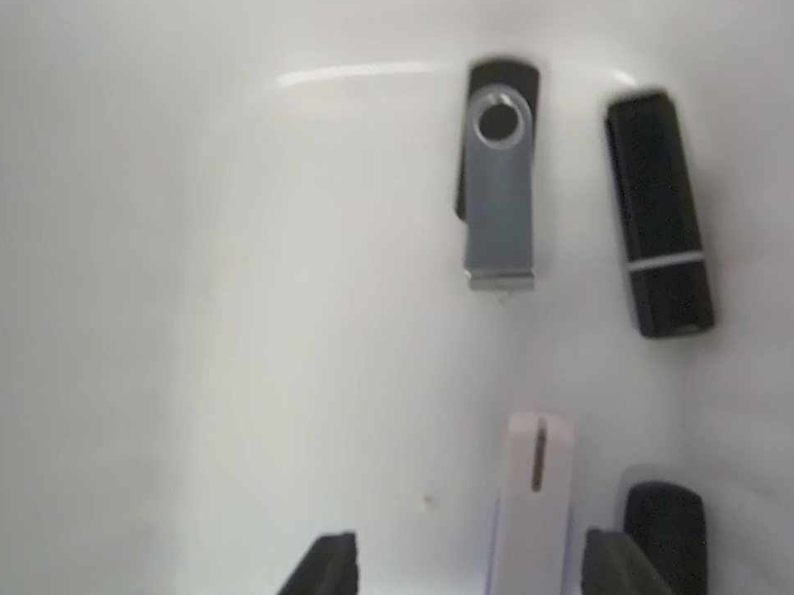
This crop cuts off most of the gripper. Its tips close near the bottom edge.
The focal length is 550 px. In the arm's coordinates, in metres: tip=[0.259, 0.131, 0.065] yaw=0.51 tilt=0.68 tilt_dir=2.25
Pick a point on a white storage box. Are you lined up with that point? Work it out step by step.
White storage box: pixel (192, 364)
Spot straight below the gripper: (475, 508)
Gap right in the picture ≈ -0.077 m
Gap up in the picture ≈ 0.033 m
Picture right, in the arm's axes = (cos(yaw), sin(yaw)) = (cos(0.51), sin(0.51)) = (0.873, 0.488)
Picture up, in the arm's axes = (-sin(yaw), cos(yaw)) = (-0.488, 0.873)
Move = gap right * picture right + gap up * picture up = -0.077 * (0.873, 0.488) + 0.033 * (-0.488, 0.873) = (-0.083, -0.009) m
Target = tip + move = (0.259, 0.131) + (-0.083, -0.009) = (0.176, 0.122) m
Length of the move = sqrt((-0.083)^2 + (-0.009)^2) = 0.083 m
Lined up (within 0.02 m)? 0.083 >= 0.02, so no
